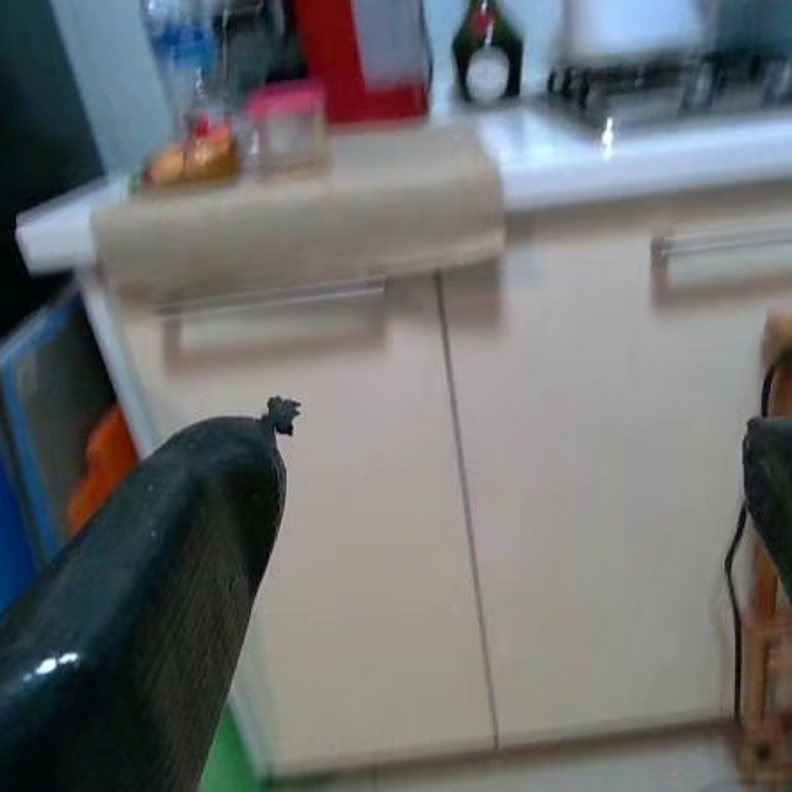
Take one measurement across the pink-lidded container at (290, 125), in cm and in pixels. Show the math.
Real size ~ 5.9 cm
Edges: (253, 129), (324, 122)
Size in pixels = sqrt((324 - 253)**2 + (129 - 122)**2) = 71 px
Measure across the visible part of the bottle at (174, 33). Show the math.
Real size ~ 6.5 cm
Edges: (149, 40), (215, 23)
Size in pixels = sqrt((215 - 149)**2 + (40 - 23)**2) = 68 px
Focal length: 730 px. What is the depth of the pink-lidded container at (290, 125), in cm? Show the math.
Distance from the camera = focal length * real size / size in pixels = 730 * 5.9 / 71 = 60.7 cm
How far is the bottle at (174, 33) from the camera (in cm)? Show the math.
Distance from the camera = focal length * real size / size in pixels = 730 * 6.5 / 68 = 69.8 cm
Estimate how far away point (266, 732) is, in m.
0.858
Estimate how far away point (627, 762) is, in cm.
93.2
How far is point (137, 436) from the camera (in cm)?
68.1
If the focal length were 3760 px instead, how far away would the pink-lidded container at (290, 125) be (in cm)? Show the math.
Distance from the camera = focal length * real size / size in pixels = 3760 * 5.9 / 71 = 312.5 cm
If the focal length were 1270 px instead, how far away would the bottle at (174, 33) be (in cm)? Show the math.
Distance from the camera = focal length * real size / size in pixels = 1270 * 6.5 / 68 = 121.4 cm
